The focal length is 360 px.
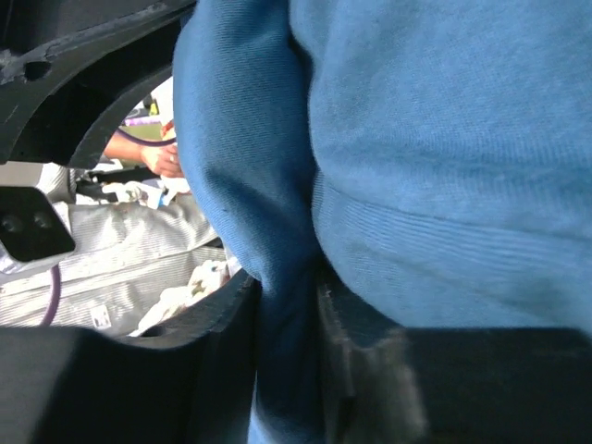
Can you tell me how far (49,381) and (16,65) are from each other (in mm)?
130

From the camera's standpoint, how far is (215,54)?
104 mm

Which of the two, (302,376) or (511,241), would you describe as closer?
(511,241)

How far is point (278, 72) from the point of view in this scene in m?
0.11

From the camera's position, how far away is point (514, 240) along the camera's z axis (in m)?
0.06

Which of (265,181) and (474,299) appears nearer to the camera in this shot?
(474,299)

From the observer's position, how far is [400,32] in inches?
3.05

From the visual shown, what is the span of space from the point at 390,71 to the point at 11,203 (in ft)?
0.65

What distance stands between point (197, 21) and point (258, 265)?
7.7cm

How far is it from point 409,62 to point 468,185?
30 mm

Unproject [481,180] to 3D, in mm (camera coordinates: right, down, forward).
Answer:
(32, -7, 65)

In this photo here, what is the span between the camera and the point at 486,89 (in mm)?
65

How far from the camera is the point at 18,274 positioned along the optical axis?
0.17m

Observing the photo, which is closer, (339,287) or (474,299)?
(474,299)

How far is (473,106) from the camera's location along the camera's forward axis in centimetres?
6.7

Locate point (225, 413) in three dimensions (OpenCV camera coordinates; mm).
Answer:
(-17, 41, 77)

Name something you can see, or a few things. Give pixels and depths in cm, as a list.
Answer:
- cloth (286, 305): 11.3 cm
- shirt (444, 140): 7.2 cm

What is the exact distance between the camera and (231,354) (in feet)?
0.27
